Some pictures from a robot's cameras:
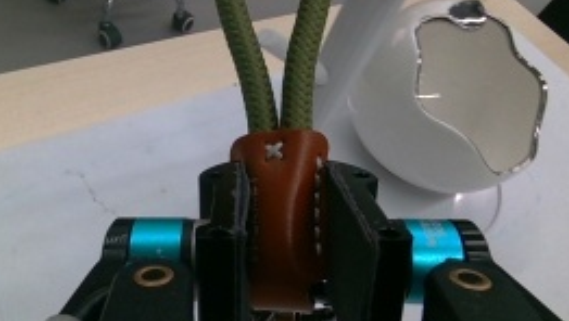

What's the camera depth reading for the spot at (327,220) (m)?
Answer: Roughly 0.091 m.
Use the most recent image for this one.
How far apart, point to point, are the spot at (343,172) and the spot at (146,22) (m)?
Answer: My estimate is 1.429 m.
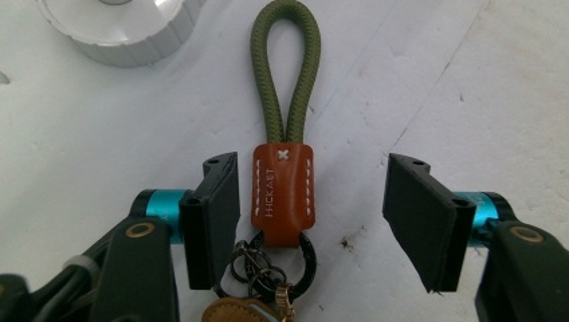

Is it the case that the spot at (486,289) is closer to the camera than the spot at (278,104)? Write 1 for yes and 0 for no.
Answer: 1
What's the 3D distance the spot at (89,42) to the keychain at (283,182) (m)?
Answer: Roughly 0.091 m.
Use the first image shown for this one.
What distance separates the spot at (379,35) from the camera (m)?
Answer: Around 0.182 m.
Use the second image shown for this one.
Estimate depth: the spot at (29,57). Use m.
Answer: Estimated at 0.121 m.
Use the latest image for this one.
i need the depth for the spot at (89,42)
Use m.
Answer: I'd estimate 0.110 m.
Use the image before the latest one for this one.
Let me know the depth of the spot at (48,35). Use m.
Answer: Maybe 1.238 m.
